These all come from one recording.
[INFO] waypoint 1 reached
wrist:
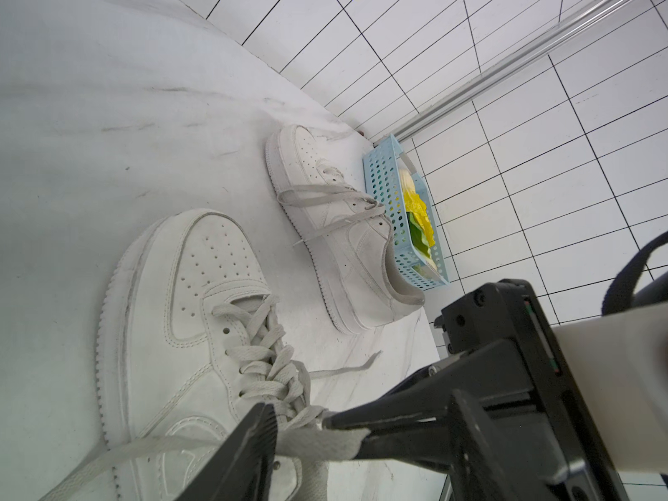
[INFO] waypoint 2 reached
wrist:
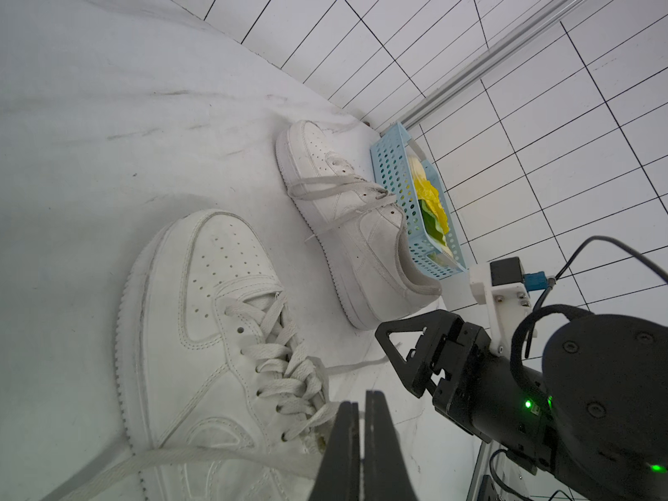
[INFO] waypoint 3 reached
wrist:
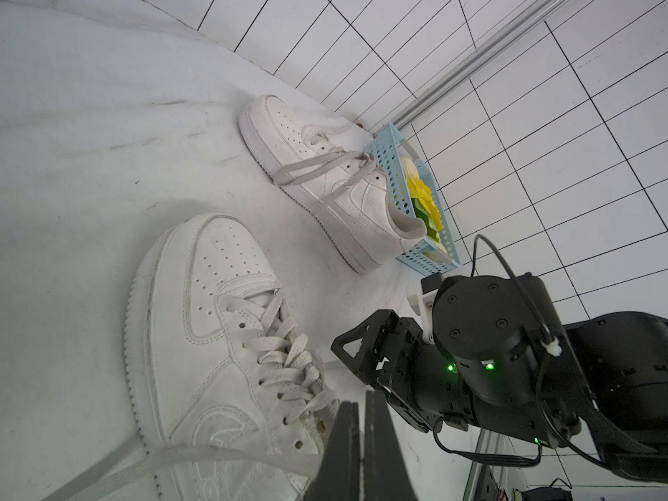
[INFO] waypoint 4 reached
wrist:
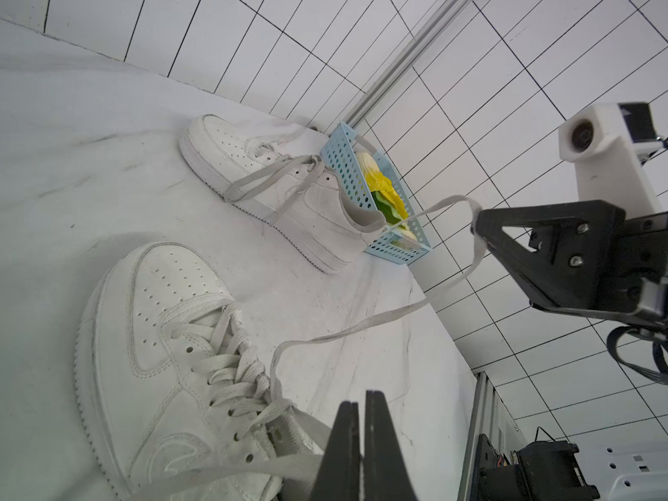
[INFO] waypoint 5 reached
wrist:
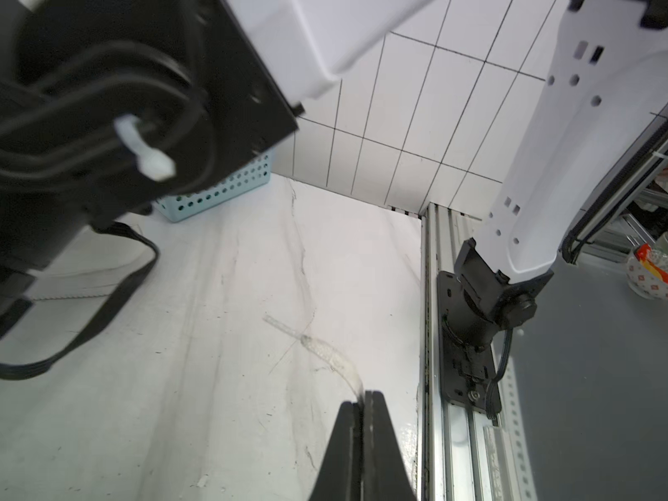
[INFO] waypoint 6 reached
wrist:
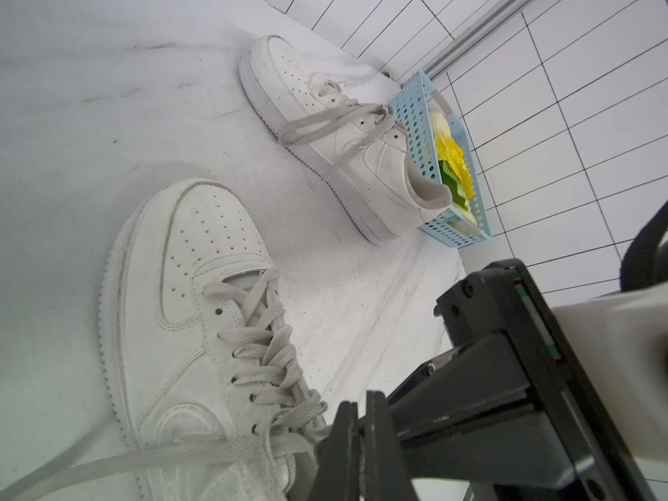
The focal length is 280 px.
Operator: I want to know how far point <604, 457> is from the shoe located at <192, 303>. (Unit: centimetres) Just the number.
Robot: 18.5
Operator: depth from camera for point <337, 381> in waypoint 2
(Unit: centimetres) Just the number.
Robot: 31.7
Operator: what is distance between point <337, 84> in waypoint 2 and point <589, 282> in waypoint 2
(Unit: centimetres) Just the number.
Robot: 61.1
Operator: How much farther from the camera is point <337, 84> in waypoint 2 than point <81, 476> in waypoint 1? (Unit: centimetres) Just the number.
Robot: 39.1
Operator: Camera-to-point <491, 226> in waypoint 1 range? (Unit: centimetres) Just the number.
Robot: 63.5
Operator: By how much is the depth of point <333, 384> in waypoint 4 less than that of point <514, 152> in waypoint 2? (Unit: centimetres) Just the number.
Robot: 25.1
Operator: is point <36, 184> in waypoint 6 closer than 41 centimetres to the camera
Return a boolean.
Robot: True
